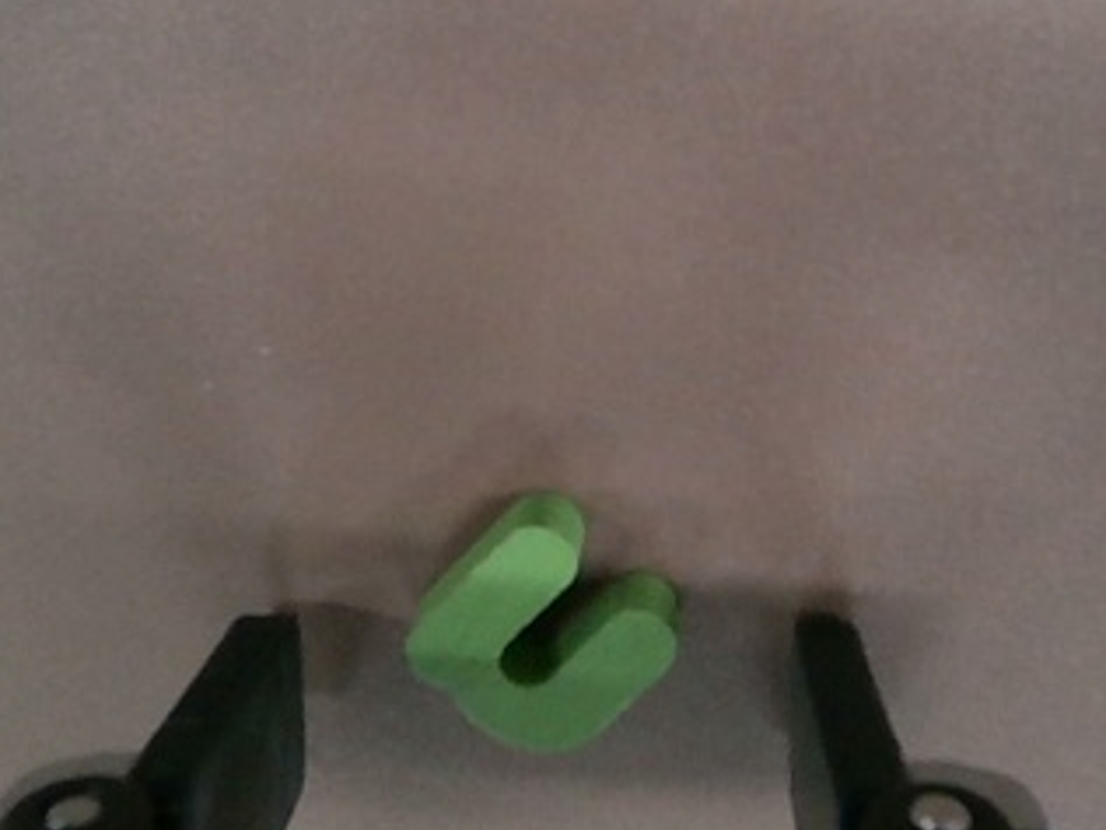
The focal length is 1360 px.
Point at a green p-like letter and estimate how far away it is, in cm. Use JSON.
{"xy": [540, 663], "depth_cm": 14.9}
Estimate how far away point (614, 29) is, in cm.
13.5
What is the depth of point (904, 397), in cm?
14.4
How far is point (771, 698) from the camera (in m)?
0.154
